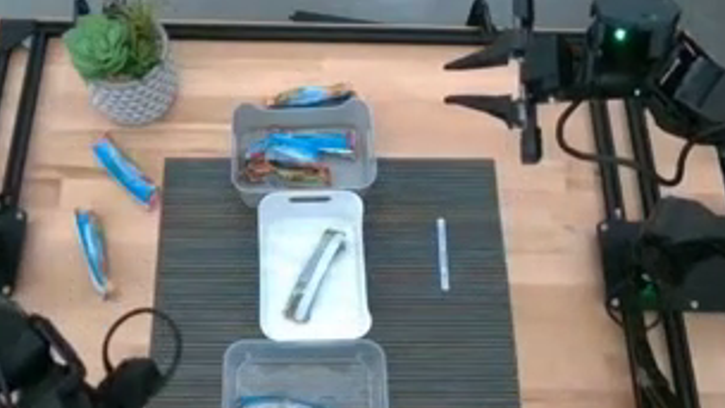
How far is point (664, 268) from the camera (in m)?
0.936
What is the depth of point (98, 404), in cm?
74.8
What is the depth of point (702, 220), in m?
0.897
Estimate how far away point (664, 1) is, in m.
0.707
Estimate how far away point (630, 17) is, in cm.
70.2
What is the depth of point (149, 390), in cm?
79.7
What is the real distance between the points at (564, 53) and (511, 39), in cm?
7.1
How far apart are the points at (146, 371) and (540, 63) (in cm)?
50.9
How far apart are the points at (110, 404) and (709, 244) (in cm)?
69.0
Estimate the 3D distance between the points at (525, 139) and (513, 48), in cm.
10.1
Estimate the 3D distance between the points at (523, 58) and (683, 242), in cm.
30.5
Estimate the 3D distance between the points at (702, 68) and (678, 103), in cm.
4.6
